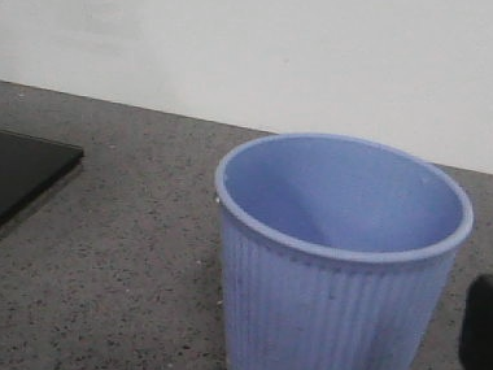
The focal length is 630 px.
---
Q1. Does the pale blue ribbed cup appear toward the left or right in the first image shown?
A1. right

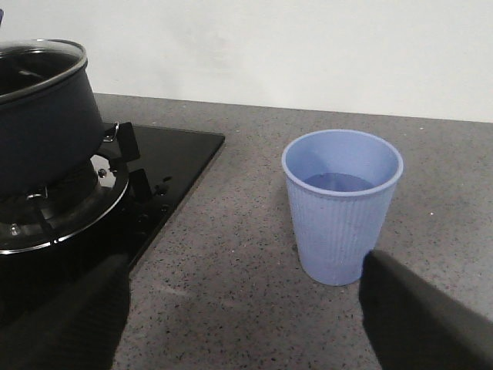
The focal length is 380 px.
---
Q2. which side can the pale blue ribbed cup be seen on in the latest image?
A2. right

